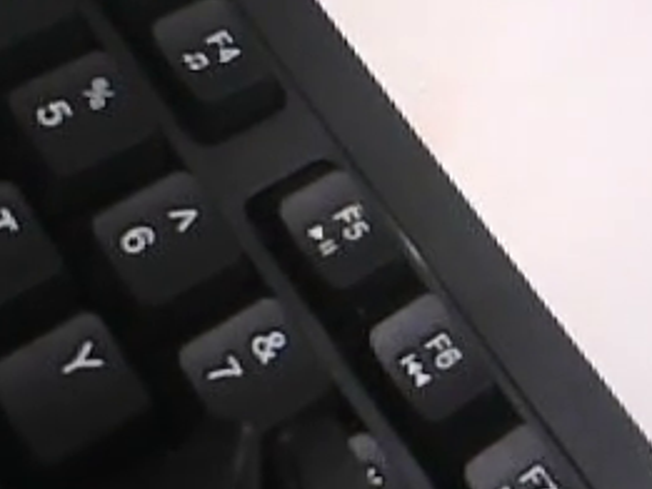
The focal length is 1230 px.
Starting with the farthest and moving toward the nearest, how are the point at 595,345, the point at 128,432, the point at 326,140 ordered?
the point at 595,345 → the point at 326,140 → the point at 128,432

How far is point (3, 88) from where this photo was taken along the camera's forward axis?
150 millimetres

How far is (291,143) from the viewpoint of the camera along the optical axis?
15.8cm

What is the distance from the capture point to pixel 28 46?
0.495ft

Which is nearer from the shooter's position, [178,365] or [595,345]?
[178,365]

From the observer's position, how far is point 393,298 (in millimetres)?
151

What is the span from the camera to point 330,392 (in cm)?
14.3

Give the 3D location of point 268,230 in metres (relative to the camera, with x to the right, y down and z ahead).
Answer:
(-0.007, -0.002, 0.151)

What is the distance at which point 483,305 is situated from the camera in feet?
0.509

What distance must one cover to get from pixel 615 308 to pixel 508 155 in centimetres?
2.8

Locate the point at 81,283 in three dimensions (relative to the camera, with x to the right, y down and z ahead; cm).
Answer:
(-2.9, 0.5, 14.3)

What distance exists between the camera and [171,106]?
15.5 cm

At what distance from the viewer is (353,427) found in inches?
5.66

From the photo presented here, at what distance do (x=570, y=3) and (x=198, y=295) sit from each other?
0.099 m

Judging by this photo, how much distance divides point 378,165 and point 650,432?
59mm

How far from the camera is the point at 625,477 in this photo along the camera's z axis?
0.152m

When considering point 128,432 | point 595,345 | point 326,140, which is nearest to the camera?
point 128,432

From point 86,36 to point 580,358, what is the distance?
7.4 centimetres

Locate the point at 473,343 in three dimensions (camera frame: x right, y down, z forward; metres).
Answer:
(0.018, 0.012, 0.150)

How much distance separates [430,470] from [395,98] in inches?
2.75

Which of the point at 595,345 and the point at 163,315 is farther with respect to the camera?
the point at 595,345

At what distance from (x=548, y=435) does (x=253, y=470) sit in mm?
58
